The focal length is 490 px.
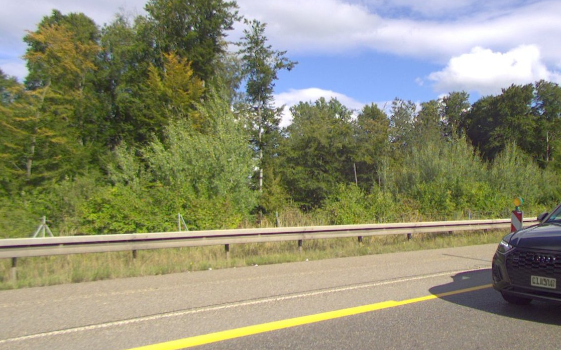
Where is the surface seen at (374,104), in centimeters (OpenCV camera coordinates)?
(1430, -1031, 7400)

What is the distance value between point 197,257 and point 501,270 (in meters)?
6.15

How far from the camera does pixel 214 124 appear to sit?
3069 centimetres

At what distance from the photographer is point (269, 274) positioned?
9164 millimetres

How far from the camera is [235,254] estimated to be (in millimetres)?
11876

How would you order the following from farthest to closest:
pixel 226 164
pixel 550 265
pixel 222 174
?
1. pixel 226 164
2. pixel 222 174
3. pixel 550 265

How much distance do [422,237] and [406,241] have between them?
4.51 ft

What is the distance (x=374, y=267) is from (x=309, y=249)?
261 cm

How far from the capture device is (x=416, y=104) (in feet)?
229

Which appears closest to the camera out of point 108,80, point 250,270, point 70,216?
point 250,270

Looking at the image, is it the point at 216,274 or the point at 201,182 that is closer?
the point at 216,274

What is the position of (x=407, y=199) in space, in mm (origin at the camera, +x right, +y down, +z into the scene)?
(9932, 1821, 37402)

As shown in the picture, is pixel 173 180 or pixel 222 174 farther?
pixel 222 174

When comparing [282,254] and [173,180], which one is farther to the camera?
[173,180]

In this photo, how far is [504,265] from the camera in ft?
20.1

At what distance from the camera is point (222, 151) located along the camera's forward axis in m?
27.6

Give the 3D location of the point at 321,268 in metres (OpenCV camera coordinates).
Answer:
(0.83, 1.81, 9.80)

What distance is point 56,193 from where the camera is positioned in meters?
23.9

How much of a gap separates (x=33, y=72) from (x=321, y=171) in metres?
38.6

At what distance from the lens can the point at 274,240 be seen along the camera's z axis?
1205 cm

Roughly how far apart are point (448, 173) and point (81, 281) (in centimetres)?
3214

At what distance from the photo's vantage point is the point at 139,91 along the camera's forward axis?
58.1 m

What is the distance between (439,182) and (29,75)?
5289 cm
